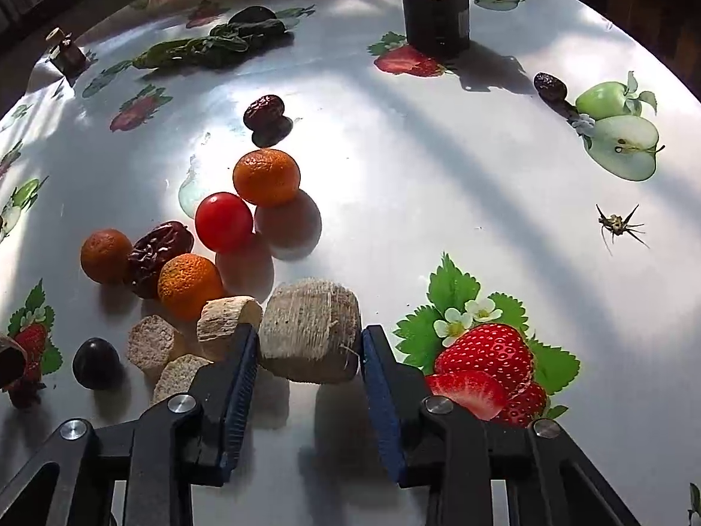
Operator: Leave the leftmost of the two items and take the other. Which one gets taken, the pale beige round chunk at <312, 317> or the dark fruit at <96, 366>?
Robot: the pale beige round chunk
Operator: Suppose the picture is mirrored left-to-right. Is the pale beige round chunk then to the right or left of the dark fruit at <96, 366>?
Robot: left
